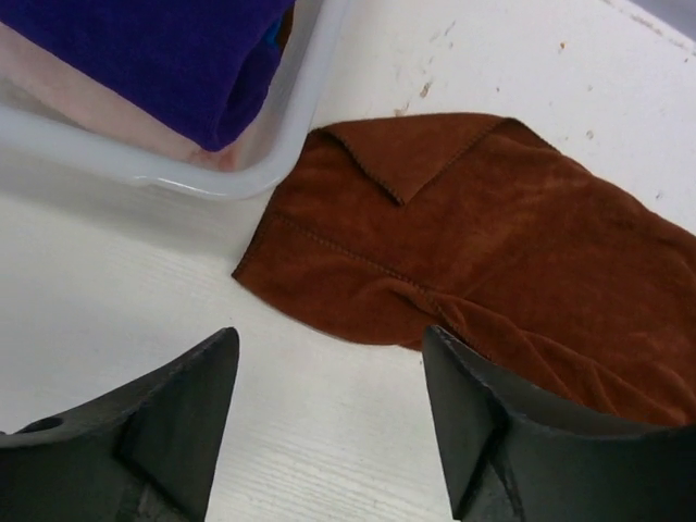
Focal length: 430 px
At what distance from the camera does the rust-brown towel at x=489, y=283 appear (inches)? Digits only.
13.1
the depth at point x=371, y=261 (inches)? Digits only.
12.4
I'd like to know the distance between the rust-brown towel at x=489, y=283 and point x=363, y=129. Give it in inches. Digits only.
6.0
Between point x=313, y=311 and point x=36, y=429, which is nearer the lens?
point x=36, y=429
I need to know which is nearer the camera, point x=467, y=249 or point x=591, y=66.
point x=467, y=249
